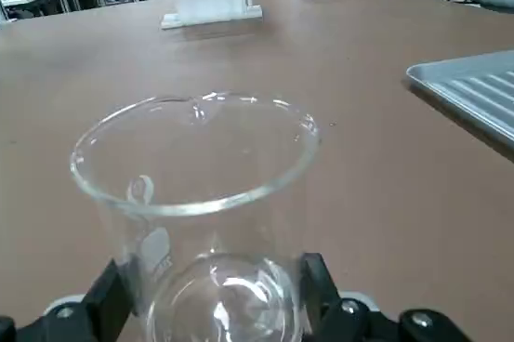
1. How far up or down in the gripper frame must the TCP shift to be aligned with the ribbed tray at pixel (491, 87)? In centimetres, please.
7.8 cm up.
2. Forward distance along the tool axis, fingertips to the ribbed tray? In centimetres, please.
19.3 cm.
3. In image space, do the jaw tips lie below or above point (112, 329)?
Above.
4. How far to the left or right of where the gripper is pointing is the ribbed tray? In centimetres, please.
24.4 cm to the right.
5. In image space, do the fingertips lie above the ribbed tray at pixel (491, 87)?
No.
